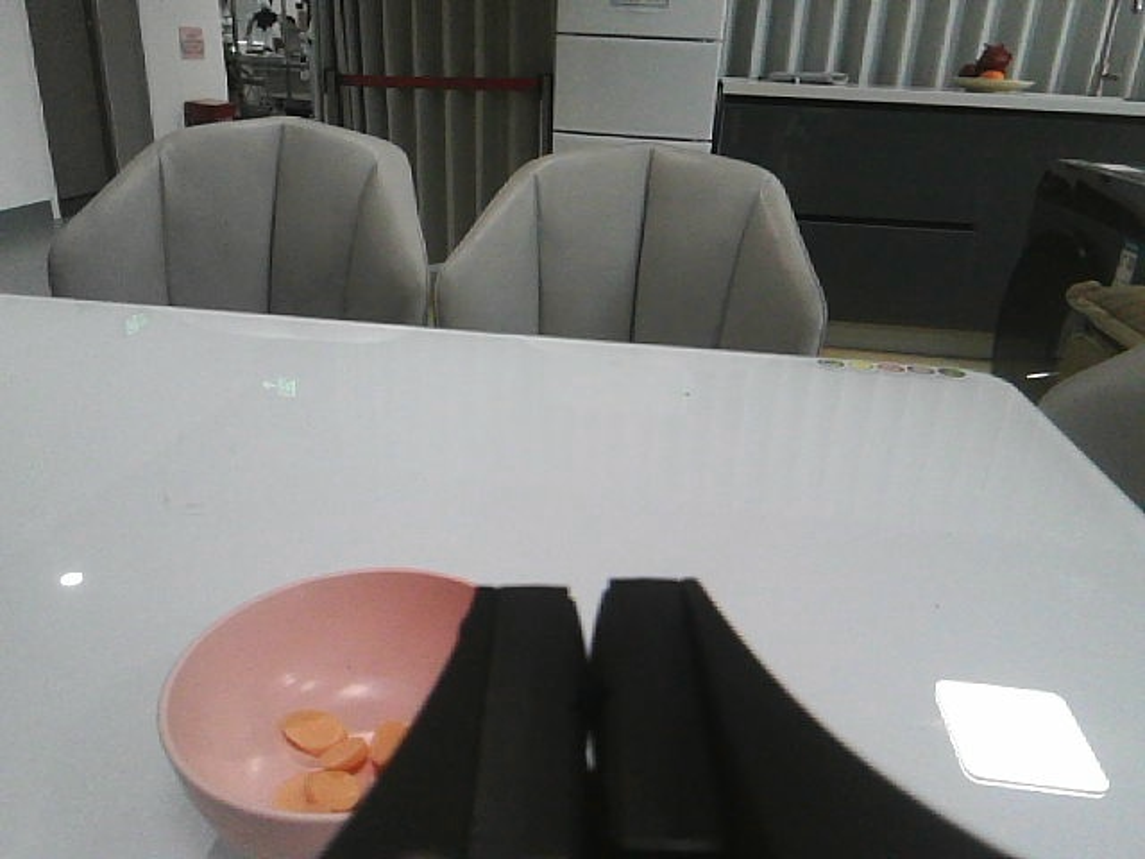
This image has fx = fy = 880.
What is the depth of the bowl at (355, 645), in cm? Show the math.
True span ≈ 7.7 cm
Opposite edges: (215, 624), (371, 729)
Apparent span = sqrt((371 - 215)^2 + (729 - 624)^2) = 188 px
Depth = focal length * true span / apparent span = 880 * 7.7 / 188 = 36.0 cm
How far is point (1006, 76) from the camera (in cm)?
304.1
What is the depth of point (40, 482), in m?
0.56
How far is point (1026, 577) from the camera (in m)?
0.51
